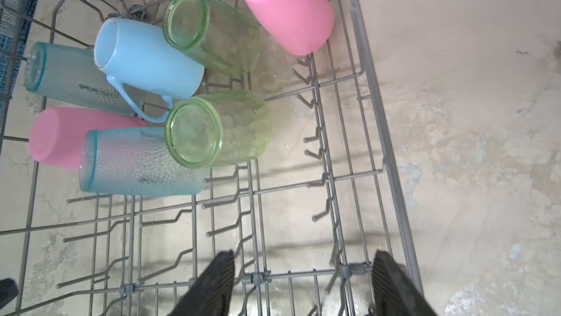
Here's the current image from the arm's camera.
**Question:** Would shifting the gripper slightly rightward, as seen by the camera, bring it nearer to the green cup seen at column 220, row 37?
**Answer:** no

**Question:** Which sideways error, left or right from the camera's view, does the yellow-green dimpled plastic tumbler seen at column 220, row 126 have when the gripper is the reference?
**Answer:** left

